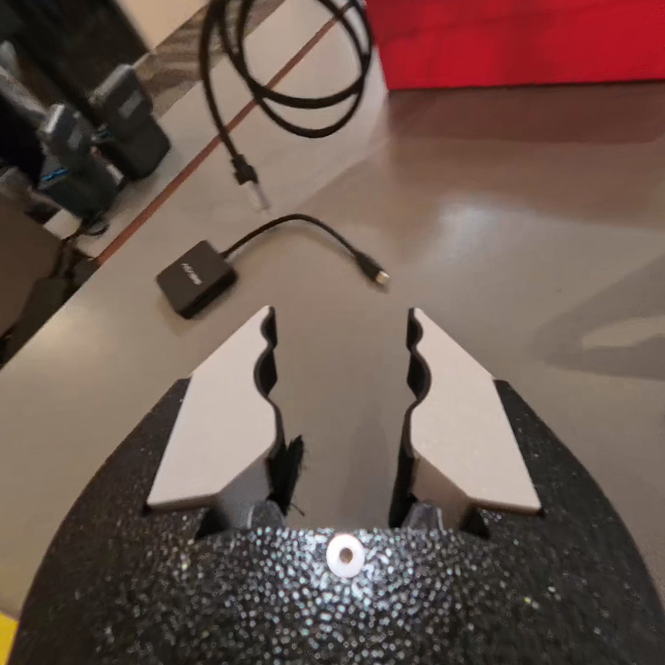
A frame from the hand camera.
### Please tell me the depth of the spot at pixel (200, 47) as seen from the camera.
That's 0.250 meters.

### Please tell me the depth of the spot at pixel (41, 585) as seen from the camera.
That's 0.050 meters.

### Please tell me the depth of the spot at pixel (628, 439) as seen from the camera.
That's 0.146 meters.

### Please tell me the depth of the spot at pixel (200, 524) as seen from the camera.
That's 0.057 meters.

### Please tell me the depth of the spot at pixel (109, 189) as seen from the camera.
That's 0.414 meters.

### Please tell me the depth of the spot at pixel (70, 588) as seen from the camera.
That's 0.050 meters.

